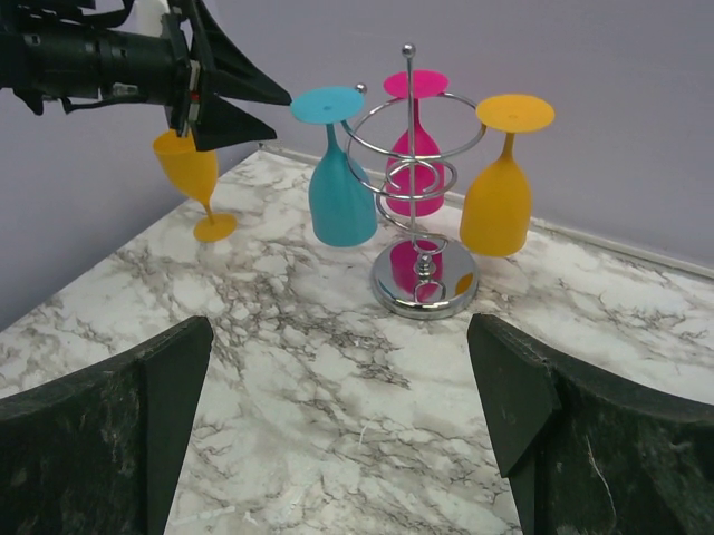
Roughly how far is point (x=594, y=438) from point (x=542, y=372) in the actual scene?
2.1 centimeters
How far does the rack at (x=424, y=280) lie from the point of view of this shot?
58.6 centimeters
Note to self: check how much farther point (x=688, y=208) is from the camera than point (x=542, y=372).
46.5 centimeters
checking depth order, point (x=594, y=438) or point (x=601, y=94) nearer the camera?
point (x=594, y=438)
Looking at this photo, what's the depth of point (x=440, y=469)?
43.3 centimeters
